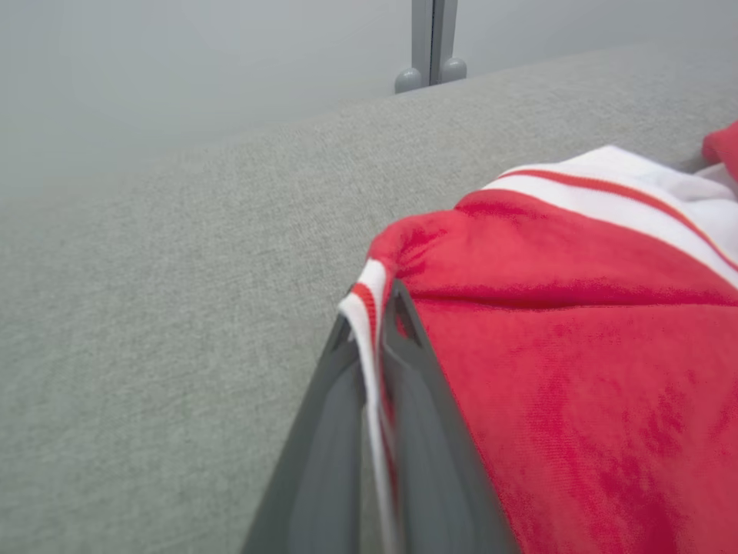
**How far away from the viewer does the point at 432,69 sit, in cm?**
51.9 centimetres

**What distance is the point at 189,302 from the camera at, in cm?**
14.9 centimetres

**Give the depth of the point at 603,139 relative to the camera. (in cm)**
18.1 centimetres

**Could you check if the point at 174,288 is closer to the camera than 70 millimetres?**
no

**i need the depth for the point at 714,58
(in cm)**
23.3 centimetres

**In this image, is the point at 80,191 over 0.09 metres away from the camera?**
yes

